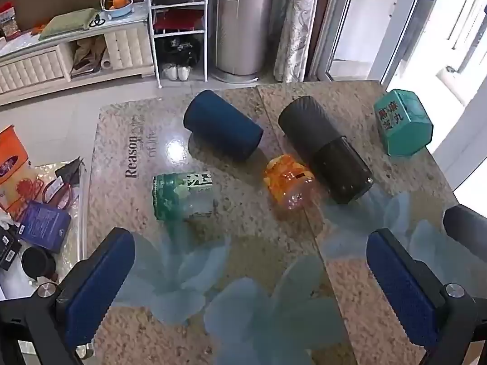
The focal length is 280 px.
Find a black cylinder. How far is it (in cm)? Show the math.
Pixel: (322, 147)
Edge pixels: (289, 104), (361, 195)
Span in pixels = √((361 − 289)² + (195 − 104)²) = 116 px
True span ≈ 17.9 cm
Depth = focal length × true span ÷ span in pixels = 280 × 17.9 ÷ 116 = 43.2 cm
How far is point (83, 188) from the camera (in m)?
0.713
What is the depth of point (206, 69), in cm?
167.6
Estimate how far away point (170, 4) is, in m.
1.282
